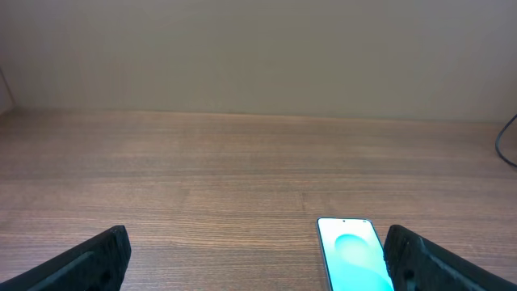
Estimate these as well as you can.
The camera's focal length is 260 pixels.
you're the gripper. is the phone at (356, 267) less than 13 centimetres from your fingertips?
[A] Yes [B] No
B
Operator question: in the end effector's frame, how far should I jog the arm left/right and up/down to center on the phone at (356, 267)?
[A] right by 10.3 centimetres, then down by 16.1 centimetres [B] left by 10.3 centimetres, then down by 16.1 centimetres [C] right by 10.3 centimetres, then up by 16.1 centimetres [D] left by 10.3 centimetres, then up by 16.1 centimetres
A
